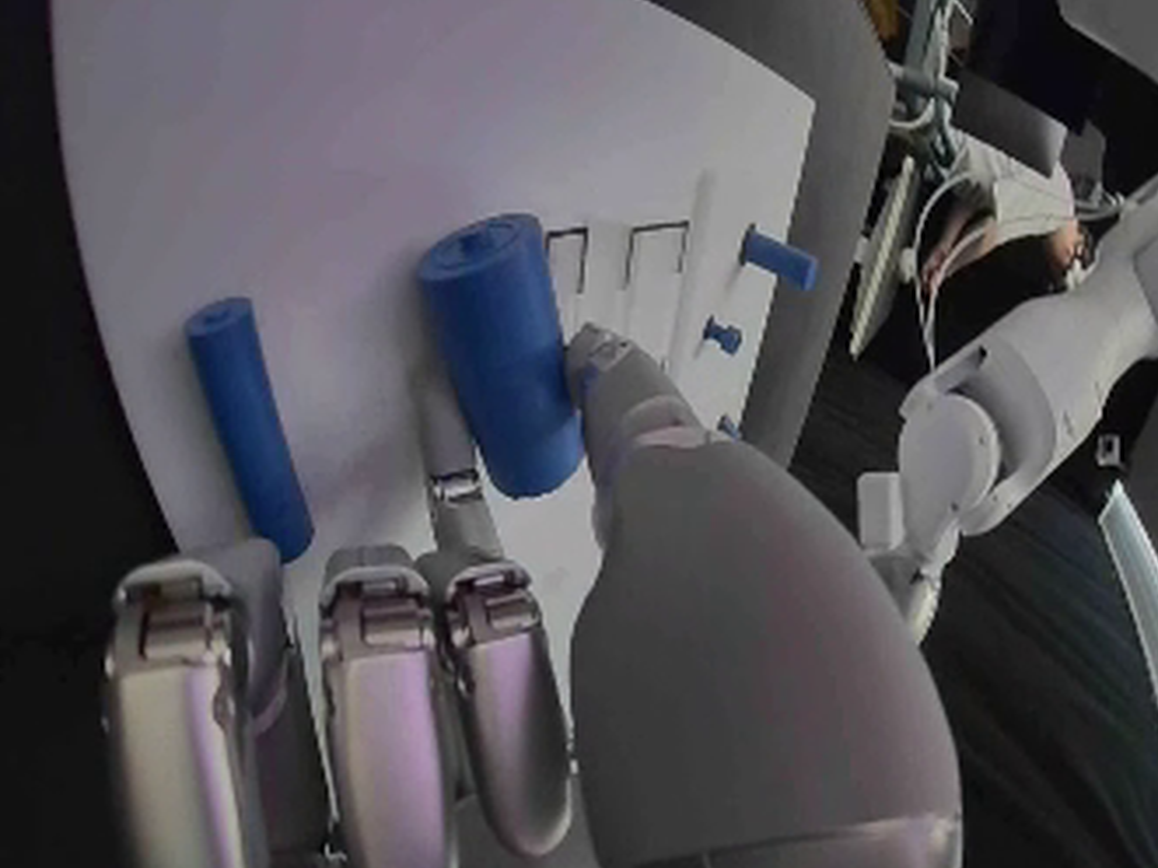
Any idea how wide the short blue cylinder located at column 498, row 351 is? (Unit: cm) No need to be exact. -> 3 centimetres
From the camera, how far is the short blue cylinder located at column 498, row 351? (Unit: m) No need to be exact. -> 0.12 metres
